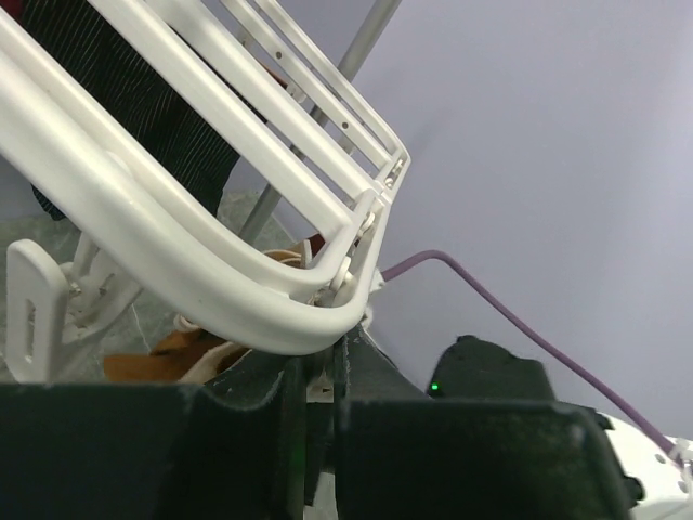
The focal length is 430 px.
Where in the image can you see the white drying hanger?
[196, 249]

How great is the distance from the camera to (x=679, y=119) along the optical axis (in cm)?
55.6

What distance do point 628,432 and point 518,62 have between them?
1.783 ft

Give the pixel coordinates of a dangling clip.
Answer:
(38, 314)

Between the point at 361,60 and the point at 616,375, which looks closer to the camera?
the point at 361,60

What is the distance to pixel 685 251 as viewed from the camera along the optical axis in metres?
0.585

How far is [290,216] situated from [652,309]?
678 millimetres

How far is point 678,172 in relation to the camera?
56.9 cm

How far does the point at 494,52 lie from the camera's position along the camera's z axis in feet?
2.140

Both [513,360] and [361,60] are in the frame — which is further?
[361,60]

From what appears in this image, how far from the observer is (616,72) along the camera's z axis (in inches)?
22.81

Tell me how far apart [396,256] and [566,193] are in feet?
1.029

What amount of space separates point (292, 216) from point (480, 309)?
0.439 metres

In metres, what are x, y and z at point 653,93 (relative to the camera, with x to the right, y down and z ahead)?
(0.415, -0.228, 0.564)

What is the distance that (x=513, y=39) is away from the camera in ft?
2.083

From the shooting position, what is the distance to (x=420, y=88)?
2.383ft

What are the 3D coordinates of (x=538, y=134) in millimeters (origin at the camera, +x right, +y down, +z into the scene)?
(298, -196, 646)

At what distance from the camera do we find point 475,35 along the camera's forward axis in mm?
661
